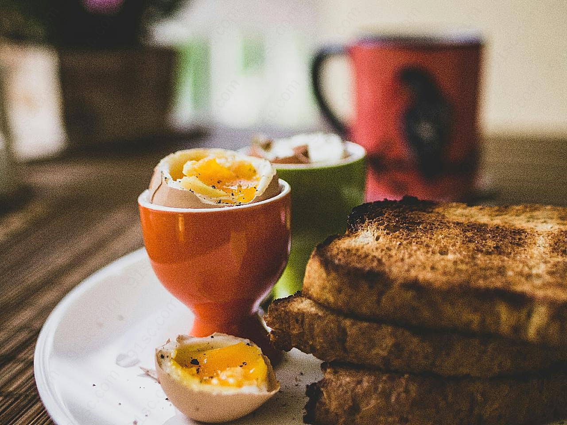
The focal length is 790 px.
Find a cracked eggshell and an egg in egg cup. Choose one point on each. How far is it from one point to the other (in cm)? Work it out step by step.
Cracked eggshell: at (193, 200), depth ≈ 26.6 cm
Egg in egg cup: at (221, 259), depth ≈ 27.0 cm
Difference in the image plane ≈ 2.2 cm
Depth difference = 27.0 - 26.6 = 0.4 cm
Distance = √(difference in the image plane² + depth difference²) = √(2.2² + 0.4²) = 2.2 cm
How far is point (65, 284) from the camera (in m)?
0.344
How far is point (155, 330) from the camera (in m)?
0.299
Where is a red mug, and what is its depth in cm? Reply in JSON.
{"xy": [411, 113], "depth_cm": 40.4}
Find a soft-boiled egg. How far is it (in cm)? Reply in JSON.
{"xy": [212, 179], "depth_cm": 28.7}
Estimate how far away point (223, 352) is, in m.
0.259
